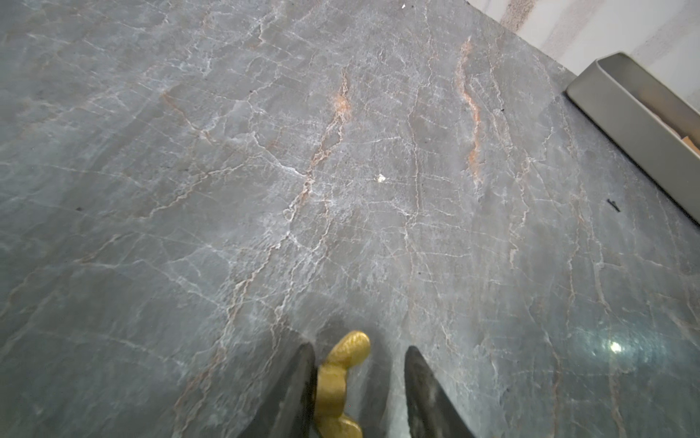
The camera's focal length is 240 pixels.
<question>depth check: the surface at (x=619, y=210) beyond the surface at (x=434, y=45)?</question>
<answer>no</answer>
<question>depth check: the surface at (x=579, y=174) beyond the surface at (x=447, y=231)?</question>
<answer>yes</answer>
<question>depth check: the surface at (x=278, y=196) beyond the surface at (x=234, y=19)?</question>
<answer>no</answer>
